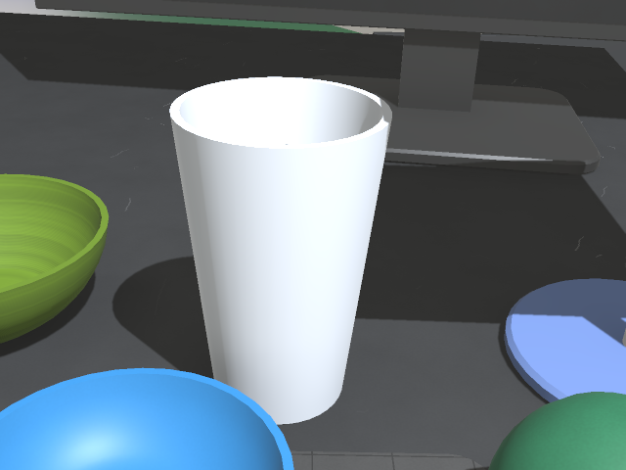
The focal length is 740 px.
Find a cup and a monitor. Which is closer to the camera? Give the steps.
Cup: at (280, 229), depth ≈ 22.3 cm
Monitor: at (441, 72), depth ≈ 55.2 cm
Compare the depths: 22.3 < 55.2
Answer: cup
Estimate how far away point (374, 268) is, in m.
0.370
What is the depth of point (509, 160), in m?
0.483
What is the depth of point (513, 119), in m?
0.549
